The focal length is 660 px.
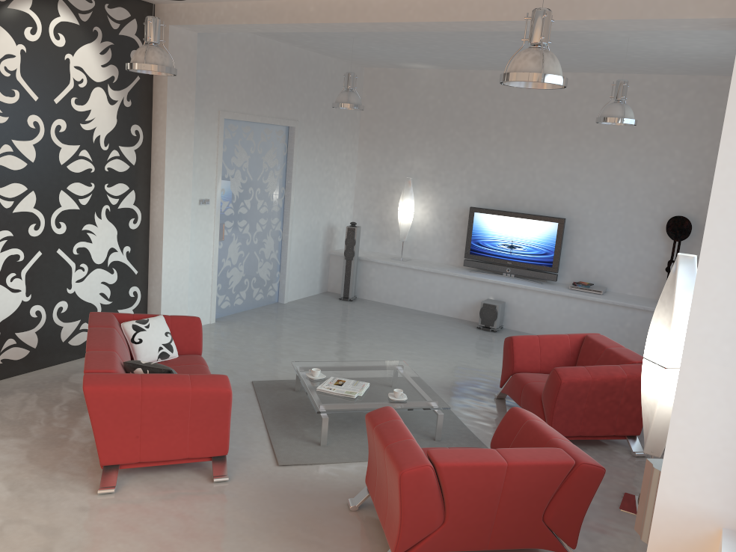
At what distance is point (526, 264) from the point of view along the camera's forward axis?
9.25m

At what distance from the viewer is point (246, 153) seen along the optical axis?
8.36m

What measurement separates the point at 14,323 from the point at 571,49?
616cm

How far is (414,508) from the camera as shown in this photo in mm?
3448

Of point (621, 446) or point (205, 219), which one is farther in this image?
point (205, 219)

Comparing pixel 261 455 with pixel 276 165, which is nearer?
pixel 261 455

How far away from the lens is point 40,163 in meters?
5.83

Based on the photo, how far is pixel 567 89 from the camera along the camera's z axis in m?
8.93

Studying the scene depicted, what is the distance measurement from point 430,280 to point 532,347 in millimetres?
3592

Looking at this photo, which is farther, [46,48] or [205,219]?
[205,219]

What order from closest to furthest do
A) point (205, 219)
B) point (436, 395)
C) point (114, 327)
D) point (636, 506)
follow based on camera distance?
point (636, 506)
point (114, 327)
point (436, 395)
point (205, 219)

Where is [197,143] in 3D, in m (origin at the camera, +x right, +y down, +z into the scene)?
(-1.92, -1.49, 7.45)

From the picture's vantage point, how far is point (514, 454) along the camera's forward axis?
140 inches

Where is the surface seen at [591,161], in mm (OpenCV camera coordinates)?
(3001, -1543, 8897)

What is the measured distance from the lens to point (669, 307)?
4264 millimetres

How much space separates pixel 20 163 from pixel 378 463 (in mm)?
4047

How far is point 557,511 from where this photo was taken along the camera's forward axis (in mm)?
3637

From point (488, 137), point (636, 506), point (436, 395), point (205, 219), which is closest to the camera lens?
point (636, 506)

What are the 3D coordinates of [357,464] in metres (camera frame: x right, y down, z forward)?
(-0.07, 1.38, 4.86)

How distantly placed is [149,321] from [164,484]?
1622mm

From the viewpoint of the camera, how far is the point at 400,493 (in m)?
3.40

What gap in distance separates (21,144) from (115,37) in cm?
143

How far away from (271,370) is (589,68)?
5.47 m
